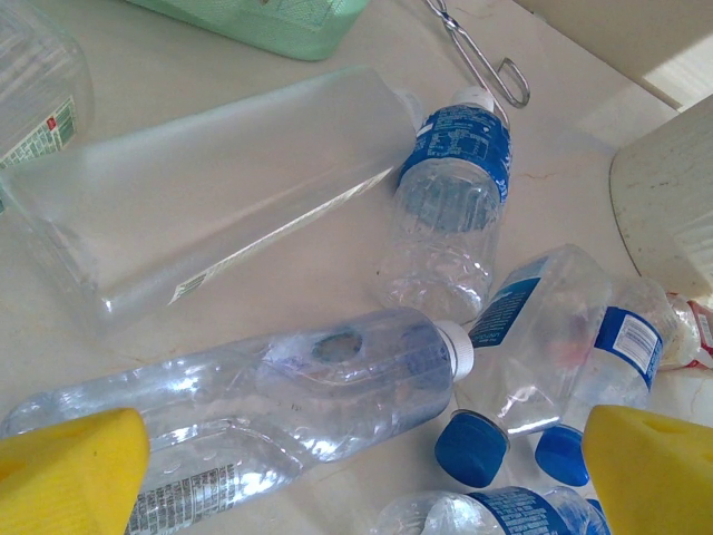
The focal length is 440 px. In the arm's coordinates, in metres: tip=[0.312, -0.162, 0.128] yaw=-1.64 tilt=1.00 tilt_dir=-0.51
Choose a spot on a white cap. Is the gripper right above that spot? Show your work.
White cap: pixel (459, 350)
Spot straight below the gripper: (259, 440)
Gap right in the picture ≈ 0.100 m
Gap up in the picture ≈ 0.042 m
Picture right, in the arm's axes = (cos(yaw), sin(yaw)) = (cos(-1.64), sin(-1.64)) = (-0.069, -0.998)
Picture up, in the arm's axes = (-sin(yaw), cos(yaw)) = (0.998, -0.069)
Move = gap right × picture right + gap up × picture up = 0.100 × (-0.069, -0.998) + 0.042 × (0.998, -0.069) = (0.035, -0.103) m
Goal = tip + move = (0.312, -0.162) + (0.035, -0.103) = (0.347, -0.265) m
Distance to move = √(0.035² + (-0.103)²) = 0.109 m
Lined up (within 0.02 m)? 0.109 ≥ 0.02, so no
